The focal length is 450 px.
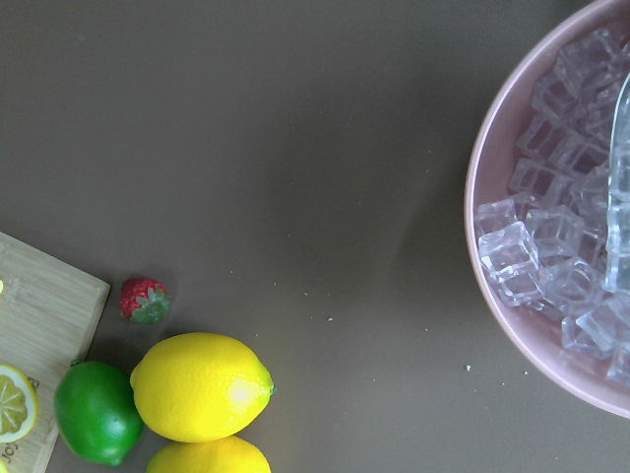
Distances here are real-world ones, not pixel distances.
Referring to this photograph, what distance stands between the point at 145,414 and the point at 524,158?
28.3 centimetres

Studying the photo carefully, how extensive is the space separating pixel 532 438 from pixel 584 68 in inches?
9.42

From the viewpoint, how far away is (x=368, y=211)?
316mm

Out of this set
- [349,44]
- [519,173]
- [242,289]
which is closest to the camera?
[519,173]

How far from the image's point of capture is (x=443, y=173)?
12.12 inches

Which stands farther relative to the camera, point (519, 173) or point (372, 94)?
point (372, 94)

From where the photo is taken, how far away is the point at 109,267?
0.34 meters

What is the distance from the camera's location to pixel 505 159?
0.28 metres

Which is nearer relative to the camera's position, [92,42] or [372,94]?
[372,94]

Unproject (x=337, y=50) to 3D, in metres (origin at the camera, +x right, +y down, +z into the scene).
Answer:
(0.014, -0.126, 0.311)

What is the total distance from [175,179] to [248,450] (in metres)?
0.20

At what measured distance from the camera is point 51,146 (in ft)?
1.12

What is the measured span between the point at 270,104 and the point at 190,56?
2.66 inches

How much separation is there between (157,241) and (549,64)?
10.85 inches

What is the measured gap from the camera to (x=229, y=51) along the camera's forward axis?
1.051ft

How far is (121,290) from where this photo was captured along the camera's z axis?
0.34 meters

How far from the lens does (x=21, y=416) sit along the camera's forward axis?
0.34 m

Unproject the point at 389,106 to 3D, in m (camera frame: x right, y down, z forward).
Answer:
(0.050, -0.087, 0.309)

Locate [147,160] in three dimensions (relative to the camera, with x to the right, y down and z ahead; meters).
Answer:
(-0.124, -0.055, 0.333)

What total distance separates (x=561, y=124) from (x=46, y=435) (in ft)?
1.36

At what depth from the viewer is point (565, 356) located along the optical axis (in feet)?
0.81

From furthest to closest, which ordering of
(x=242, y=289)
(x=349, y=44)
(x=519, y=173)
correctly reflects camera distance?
(x=242, y=289)
(x=349, y=44)
(x=519, y=173)
